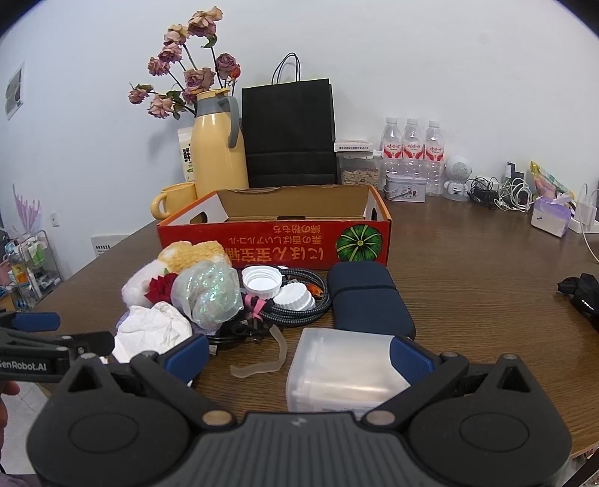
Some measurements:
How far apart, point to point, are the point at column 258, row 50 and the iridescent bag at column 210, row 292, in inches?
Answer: Approx. 32.6 inches.
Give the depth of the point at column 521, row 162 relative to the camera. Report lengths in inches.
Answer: Approx. 25.4 inches.
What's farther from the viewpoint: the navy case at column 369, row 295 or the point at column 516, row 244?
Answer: The point at column 516, row 244.
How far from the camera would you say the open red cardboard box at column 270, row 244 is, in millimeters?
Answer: Approx. 360 millimeters.
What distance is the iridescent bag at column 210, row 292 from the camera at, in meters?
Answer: Approx. 0.227 meters.
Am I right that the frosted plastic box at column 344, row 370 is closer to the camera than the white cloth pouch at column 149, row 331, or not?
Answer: Yes.
